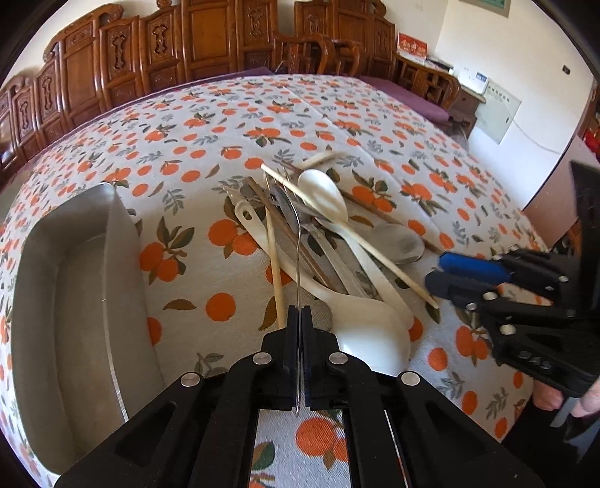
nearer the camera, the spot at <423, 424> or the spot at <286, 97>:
the spot at <423, 424>
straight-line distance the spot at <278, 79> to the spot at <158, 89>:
79.1 cm
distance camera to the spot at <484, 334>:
15.1 cm
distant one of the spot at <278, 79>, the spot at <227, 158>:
the spot at <278, 79>
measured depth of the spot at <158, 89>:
74.7 cm
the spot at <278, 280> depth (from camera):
16.0 cm
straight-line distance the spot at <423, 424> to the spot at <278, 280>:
12.9 cm
